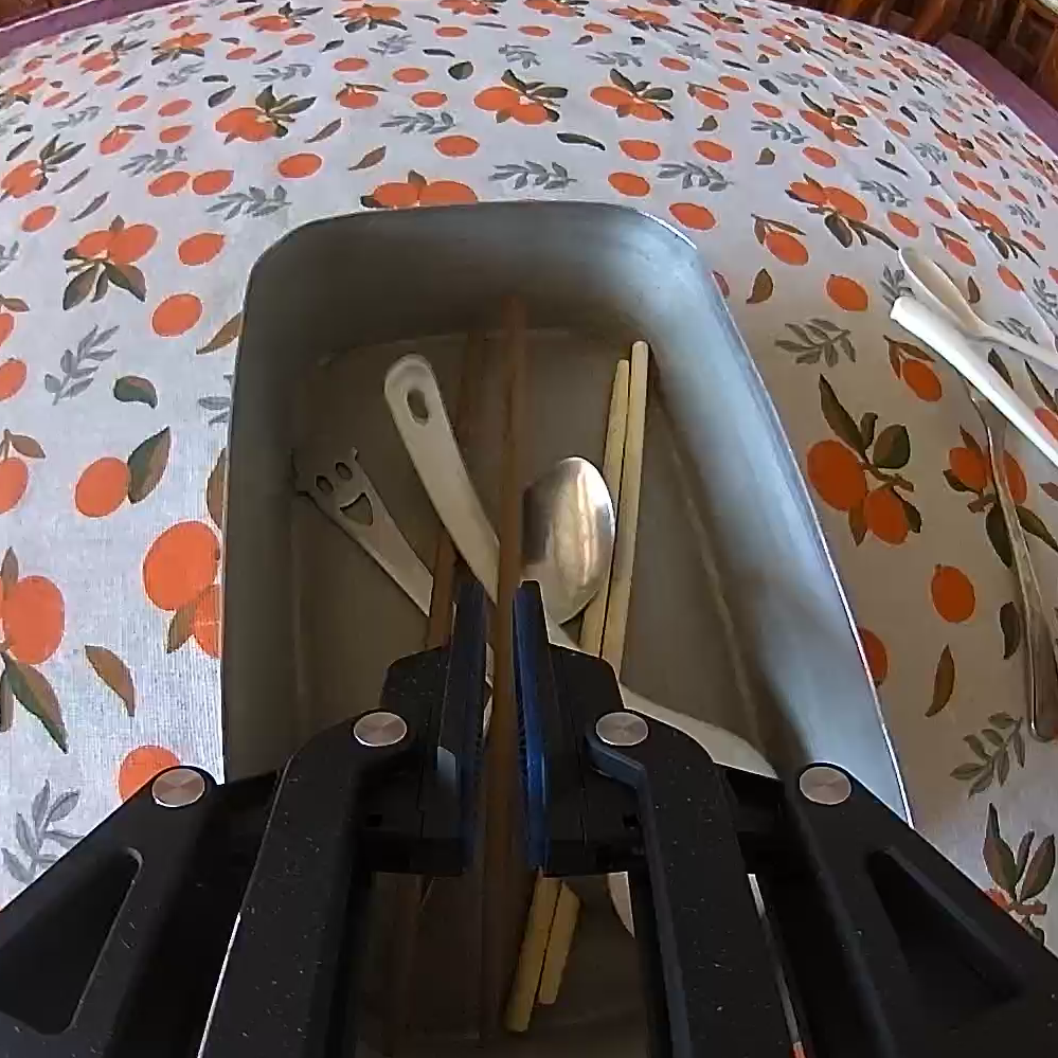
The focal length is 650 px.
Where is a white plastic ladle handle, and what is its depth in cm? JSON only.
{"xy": [433, 451], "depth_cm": 17.0}
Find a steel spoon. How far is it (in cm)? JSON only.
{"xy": [568, 531], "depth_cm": 16.1}
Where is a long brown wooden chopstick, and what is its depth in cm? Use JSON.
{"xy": [514, 429], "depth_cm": 19.3}
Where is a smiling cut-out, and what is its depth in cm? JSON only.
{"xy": [348, 509], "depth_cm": 18.0}
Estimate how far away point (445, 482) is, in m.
0.169
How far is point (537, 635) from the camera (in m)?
0.103
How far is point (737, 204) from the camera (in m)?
0.278
